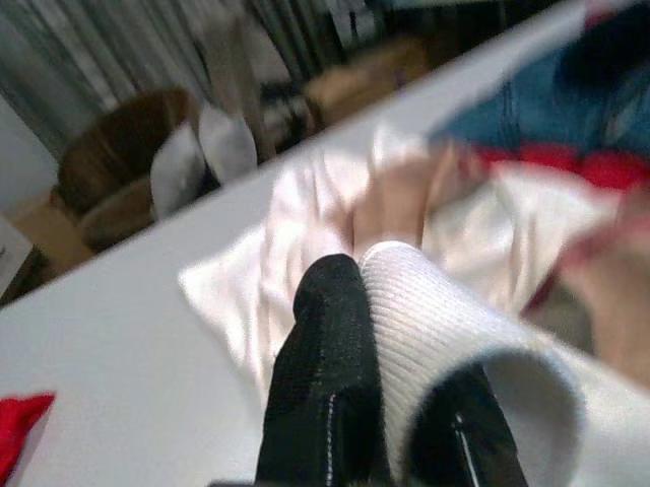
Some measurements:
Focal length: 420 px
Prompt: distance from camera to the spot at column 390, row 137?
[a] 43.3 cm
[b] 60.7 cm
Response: a

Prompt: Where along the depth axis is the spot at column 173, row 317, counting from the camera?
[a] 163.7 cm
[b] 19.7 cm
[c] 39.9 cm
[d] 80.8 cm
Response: c

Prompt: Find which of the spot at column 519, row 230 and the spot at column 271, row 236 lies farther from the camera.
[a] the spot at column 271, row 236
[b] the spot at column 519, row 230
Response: a

